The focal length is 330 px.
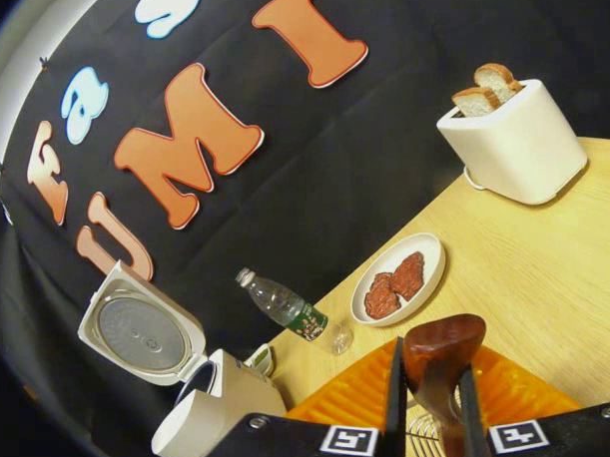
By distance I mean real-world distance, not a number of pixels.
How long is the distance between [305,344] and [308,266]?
241 mm

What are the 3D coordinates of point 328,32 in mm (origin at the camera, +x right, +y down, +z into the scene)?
(14, -503, 618)

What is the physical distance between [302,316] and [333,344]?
0.079 metres

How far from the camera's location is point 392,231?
0.768 meters

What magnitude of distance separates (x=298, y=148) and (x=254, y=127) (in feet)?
0.396

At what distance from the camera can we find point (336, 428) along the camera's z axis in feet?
0.246

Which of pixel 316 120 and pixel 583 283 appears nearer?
pixel 583 283

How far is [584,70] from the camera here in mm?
469

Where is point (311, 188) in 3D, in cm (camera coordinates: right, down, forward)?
(1.5, -10.5, 75.0)

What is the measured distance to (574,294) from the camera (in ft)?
0.710

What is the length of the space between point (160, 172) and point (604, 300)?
903 mm

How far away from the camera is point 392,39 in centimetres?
60.4

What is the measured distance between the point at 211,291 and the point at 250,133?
1.626ft

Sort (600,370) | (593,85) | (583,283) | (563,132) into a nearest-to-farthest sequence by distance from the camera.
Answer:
(600,370) → (583,283) → (563,132) → (593,85)

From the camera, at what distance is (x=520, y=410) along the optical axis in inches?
2.71

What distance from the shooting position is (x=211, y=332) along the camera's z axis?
3.129ft

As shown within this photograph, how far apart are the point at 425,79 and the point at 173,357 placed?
2.849ft

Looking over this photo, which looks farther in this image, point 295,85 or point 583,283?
point 295,85

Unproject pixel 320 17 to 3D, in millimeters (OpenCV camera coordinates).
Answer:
(-12, -547, 606)

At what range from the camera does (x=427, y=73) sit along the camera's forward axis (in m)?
0.621

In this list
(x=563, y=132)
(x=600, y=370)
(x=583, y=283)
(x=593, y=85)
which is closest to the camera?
(x=600, y=370)

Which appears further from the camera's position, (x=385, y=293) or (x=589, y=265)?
(x=385, y=293)

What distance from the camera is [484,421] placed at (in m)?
0.070
